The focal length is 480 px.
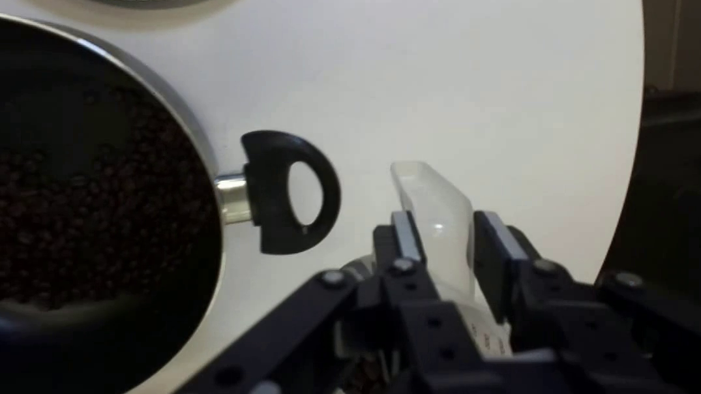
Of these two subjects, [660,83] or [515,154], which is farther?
[660,83]

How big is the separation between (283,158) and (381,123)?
14.6cm

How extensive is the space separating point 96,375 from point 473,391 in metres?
0.336

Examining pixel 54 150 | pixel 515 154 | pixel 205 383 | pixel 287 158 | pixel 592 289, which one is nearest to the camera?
pixel 205 383

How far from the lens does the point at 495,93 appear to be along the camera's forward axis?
42.6 cm

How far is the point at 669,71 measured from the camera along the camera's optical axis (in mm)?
1323

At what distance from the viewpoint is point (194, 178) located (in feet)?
1.212

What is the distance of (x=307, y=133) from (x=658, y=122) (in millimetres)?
876

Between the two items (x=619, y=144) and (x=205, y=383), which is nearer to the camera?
(x=205, y=383)

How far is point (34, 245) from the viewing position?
363mm

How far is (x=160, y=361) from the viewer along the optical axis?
311mm

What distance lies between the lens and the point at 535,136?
0.449 metres

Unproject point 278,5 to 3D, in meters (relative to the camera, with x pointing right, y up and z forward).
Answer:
(-0.055, 0.145, 0.362)

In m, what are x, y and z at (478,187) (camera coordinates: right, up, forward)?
(0.122, 0.009, 0.451)

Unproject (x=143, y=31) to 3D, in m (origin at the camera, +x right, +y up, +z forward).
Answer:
(-0.150, 0.120, 0.346)

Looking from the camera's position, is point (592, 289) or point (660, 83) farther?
point (660, 83)

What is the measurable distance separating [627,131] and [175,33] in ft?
1.391

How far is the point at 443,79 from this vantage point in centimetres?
41.1

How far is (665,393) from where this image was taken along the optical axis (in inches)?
3.04

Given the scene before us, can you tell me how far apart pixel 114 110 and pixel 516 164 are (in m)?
0.347

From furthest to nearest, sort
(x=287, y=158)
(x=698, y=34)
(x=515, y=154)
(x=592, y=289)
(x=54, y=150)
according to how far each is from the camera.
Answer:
(x=698, y=34), (x=515, y=154), (x=54, y=150), (x=287, y=158), (x=592, y=289)

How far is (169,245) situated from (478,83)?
29.3 cm

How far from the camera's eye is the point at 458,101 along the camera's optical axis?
0.420m
